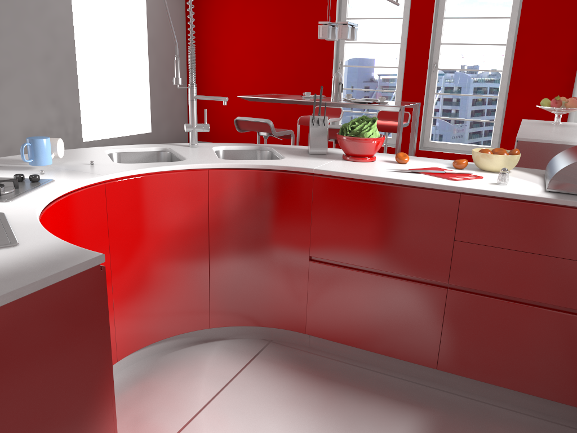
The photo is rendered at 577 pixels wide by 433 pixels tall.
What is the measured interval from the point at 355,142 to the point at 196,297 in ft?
3.32

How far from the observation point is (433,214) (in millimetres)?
1945

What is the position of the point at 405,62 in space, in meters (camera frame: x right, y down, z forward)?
(1.54, -2.02, 6.54)

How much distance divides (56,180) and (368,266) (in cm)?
125

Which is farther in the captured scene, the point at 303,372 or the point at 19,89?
the point at 19,89

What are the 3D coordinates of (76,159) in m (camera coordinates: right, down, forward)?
(-0.90, -0.24, 2.13)

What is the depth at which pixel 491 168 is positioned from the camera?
2.16 meters

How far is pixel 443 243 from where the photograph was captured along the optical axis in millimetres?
1956

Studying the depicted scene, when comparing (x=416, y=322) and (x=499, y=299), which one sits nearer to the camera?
(x=499, y=299)

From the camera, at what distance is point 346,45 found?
22.8ft

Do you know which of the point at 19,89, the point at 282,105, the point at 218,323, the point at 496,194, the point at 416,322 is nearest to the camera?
the point at 496,194

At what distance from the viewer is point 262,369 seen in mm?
2218

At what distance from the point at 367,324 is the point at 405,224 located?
1.62 feet

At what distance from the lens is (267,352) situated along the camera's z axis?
2.35 metres

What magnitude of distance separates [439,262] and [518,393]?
24.7 inches

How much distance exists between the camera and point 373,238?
2.08 m

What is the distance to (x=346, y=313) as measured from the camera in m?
2.22

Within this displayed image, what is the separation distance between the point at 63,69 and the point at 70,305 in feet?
18.8

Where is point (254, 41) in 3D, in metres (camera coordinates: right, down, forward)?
(-0.50, -2.59, 7.39)

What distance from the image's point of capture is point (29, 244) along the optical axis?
1124 mm

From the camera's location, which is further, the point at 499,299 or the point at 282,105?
the point at 282,105

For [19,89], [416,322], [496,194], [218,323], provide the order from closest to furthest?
[496,194], [416,322], [218,323], [19,89]

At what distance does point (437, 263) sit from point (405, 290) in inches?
7.1
